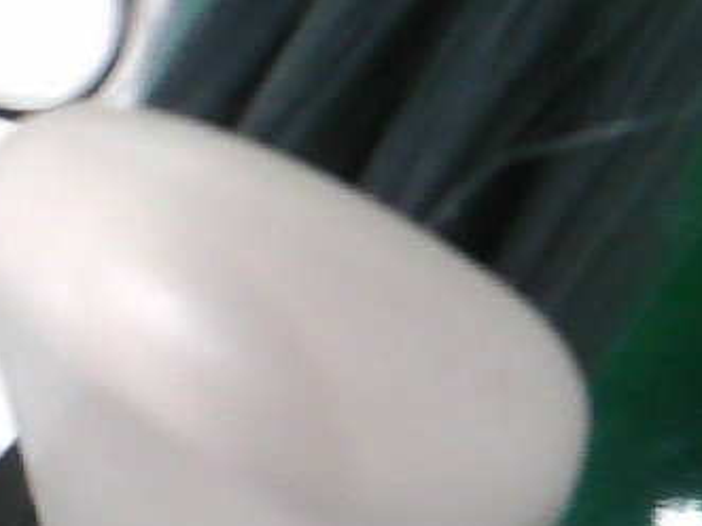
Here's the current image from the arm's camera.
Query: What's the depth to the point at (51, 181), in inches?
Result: It's 2.8 in away.
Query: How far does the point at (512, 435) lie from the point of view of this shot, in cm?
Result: Roughly 7.2 cm.
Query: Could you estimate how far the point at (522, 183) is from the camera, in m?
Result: I'd say 0.128 m.
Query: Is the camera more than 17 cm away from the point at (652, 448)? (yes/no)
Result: Yes
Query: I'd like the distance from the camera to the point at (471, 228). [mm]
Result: 126 mm.
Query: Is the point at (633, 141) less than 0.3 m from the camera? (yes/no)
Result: Yes
